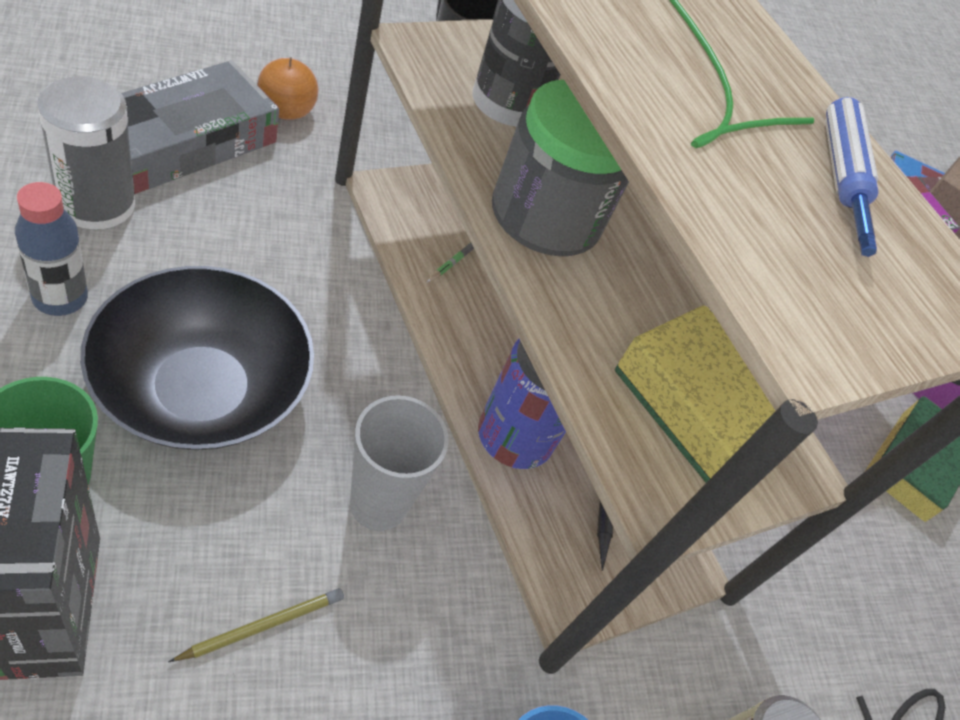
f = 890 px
The distance between the camera and the surface at 76,391 comes out to 621 millimetres.
Between the surface at 692,582 and the screwdriver at 853,166, the one that lies farther from the camera is the surface at 692,582.
From where the picture was taken, the sponge at 695,388 is about 566 millimetres away.
The distance between the camera and the cup at 397,449 comes out to 689 millimetres.
The surface at 786,151 sits 501 millimetres from the camera.
